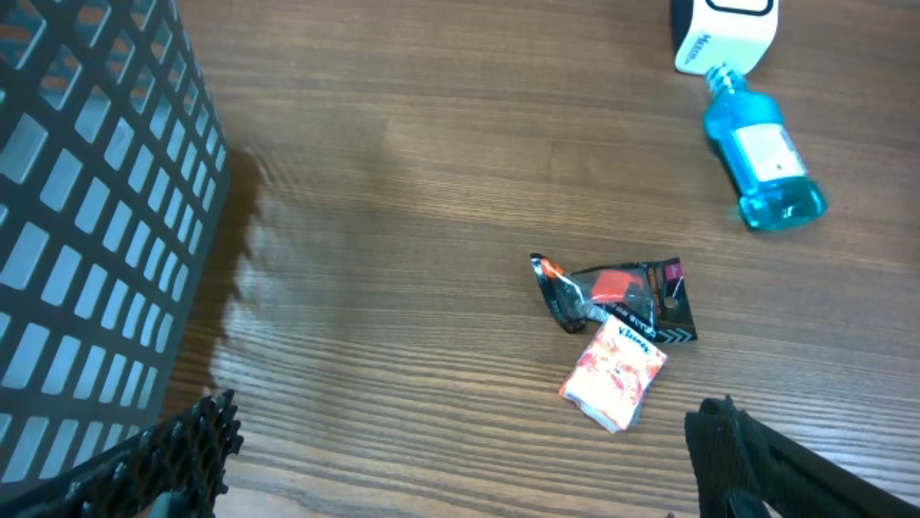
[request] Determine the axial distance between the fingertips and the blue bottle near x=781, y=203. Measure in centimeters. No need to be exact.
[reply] 33cm
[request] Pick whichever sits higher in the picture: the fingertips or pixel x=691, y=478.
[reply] The fingertips
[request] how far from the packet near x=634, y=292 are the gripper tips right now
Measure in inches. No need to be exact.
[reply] 13in
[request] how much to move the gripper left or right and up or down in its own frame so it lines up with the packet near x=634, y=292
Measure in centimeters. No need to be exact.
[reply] Right by 14cm / down by 12cm
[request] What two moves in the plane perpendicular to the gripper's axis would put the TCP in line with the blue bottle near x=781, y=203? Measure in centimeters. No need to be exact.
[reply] Right by 29cm / down by 7cm
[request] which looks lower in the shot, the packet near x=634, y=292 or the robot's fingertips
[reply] The robot's fingertips
